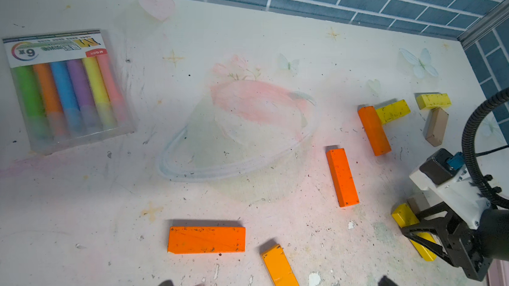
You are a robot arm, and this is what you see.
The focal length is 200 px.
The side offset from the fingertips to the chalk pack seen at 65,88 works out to 25.4 cm left.
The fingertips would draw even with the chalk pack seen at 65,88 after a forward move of 19.8 cm.
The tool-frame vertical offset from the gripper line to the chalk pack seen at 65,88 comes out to 5.4 cm up.
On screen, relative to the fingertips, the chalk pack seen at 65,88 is higher.
